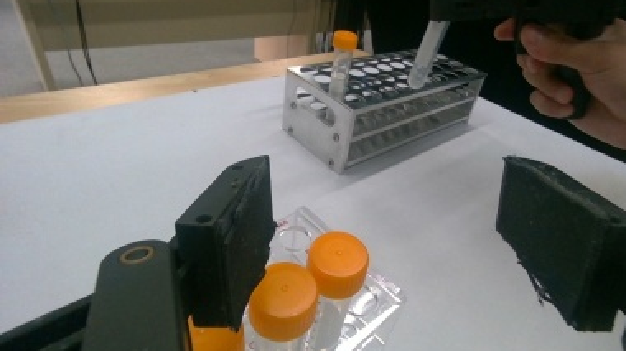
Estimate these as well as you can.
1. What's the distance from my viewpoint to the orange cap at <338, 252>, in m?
0.120 metres
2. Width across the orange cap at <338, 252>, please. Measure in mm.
19 millimetres
